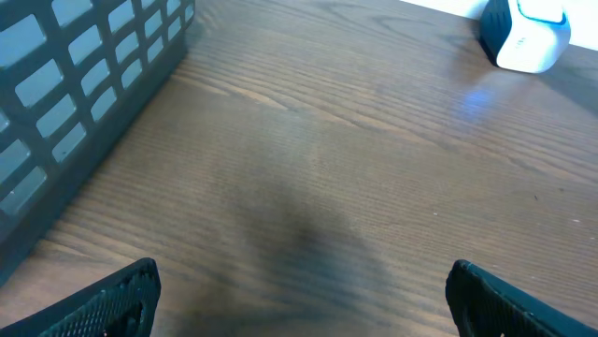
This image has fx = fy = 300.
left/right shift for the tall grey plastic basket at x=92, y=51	119 millimeters left
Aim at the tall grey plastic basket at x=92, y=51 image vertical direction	Up
